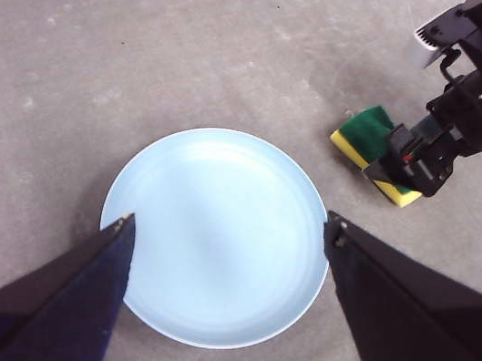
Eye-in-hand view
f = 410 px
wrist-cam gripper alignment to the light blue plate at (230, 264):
1 mm to the left, 162 mm down
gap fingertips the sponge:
347 mm
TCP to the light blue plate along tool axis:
205 mm
